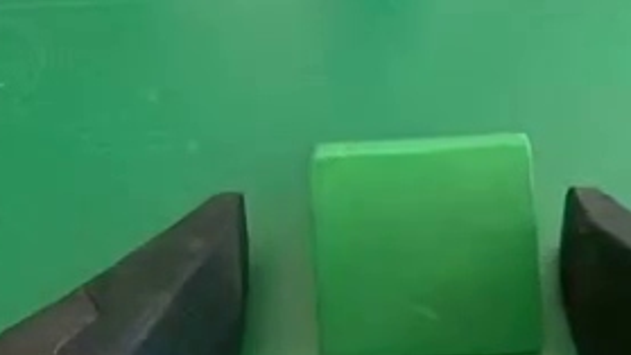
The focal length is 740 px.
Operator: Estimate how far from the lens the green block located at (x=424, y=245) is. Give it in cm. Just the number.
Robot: 10.1
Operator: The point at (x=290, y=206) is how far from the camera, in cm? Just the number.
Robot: 11.8
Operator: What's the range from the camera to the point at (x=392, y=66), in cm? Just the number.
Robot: 13.6
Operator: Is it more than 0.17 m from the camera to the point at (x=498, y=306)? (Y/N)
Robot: N
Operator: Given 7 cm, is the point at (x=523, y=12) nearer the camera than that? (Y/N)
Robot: N
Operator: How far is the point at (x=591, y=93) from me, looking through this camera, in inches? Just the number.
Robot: 5.0
